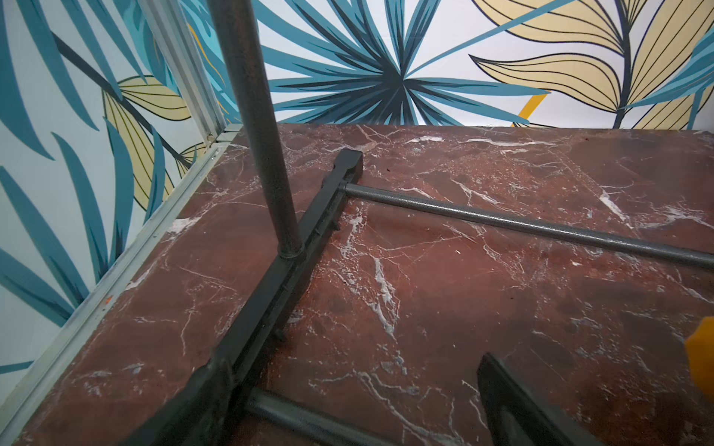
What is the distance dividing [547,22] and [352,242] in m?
0.369

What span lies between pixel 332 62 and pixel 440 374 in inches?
15.03

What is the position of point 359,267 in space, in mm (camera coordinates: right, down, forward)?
(2, 37, 222)

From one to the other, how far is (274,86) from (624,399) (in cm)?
48.6

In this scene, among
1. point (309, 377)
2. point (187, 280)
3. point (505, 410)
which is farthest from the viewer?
point (187, 280)

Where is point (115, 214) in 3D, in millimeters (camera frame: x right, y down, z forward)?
(-279, -9, 288)

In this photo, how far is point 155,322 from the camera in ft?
0.633

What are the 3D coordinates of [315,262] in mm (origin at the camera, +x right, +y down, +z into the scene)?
(-36, 32, 213)

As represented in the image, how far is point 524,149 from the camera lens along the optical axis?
33.8 centimetres

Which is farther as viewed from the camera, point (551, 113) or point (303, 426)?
point (551, 113)

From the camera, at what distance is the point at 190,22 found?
34.2 centimetres

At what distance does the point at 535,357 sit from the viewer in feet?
0.569

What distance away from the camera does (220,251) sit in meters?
0.235

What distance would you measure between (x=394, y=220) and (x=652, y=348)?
20.6cm

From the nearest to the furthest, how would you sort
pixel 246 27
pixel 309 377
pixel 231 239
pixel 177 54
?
pixel 246 27
pixel 309 377
pixel 231 239
pixel 177 54

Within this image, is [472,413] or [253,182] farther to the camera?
[253,182]

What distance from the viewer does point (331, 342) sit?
0.181m

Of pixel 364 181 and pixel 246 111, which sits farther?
pixel 364 181

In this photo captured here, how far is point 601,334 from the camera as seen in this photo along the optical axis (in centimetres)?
18.2

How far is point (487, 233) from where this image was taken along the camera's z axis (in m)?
0.245

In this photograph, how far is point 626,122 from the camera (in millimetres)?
401

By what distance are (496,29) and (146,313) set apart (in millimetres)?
484

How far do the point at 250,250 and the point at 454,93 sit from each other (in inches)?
14.11
